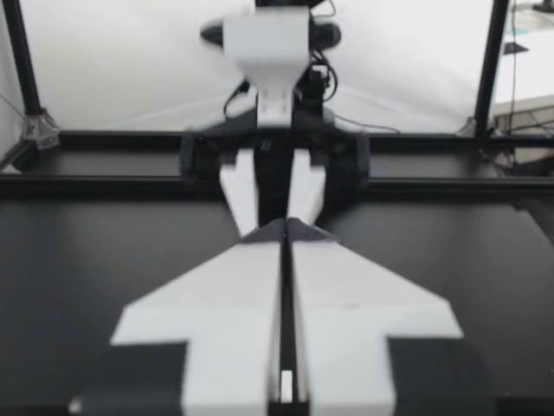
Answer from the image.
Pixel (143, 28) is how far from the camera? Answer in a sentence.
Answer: Seen from the camera, pixel (143, 28) lies at a depth of 0.924 meters.
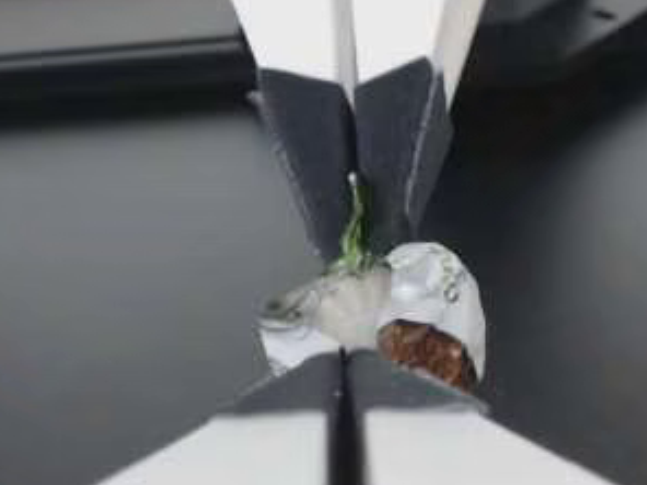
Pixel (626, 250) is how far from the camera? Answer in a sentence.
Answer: Seen from the camera, pixel (626, 250) lies at a depth of 0.507 meters.
